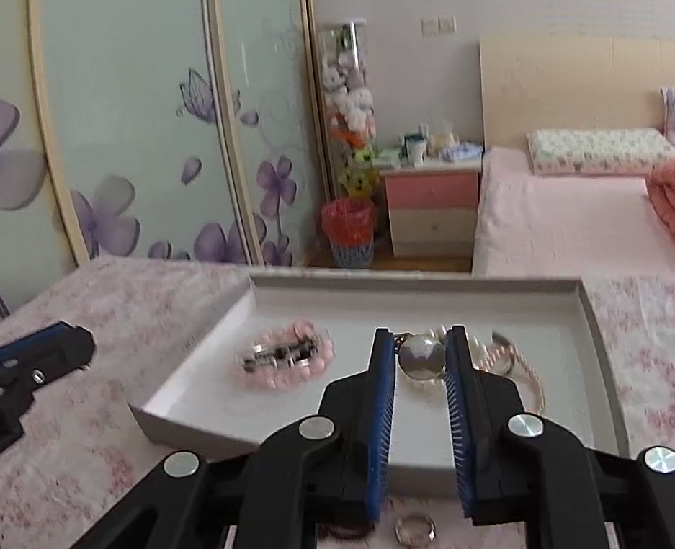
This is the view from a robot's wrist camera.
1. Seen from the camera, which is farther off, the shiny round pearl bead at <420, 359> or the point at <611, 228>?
point at <611, 228>
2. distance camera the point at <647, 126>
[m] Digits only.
1.69
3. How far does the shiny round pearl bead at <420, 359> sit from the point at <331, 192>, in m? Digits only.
2.46
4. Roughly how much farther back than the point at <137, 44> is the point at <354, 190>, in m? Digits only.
1.11
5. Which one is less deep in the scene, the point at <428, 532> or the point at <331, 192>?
point at <428, 532>
